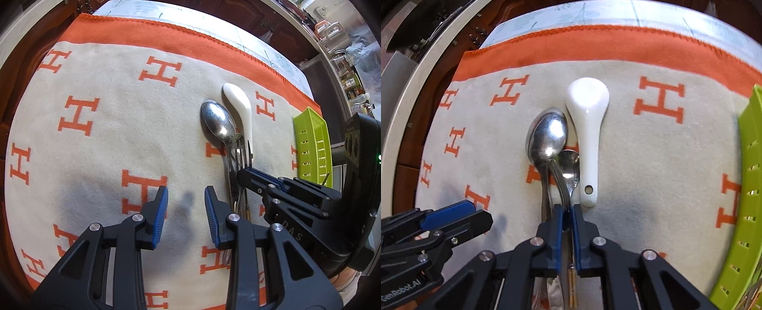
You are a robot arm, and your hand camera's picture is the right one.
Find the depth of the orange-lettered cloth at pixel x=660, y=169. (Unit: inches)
About 4.4 inches.

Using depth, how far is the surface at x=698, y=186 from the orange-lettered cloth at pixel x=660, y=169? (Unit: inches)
About 1.4 inches.

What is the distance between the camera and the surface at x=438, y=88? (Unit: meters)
About 0.271 meters.

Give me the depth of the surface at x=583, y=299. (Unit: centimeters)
About 9.8 centimeters.

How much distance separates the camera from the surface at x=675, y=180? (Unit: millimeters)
About 105 millimeters.

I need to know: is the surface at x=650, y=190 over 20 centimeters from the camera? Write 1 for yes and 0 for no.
0

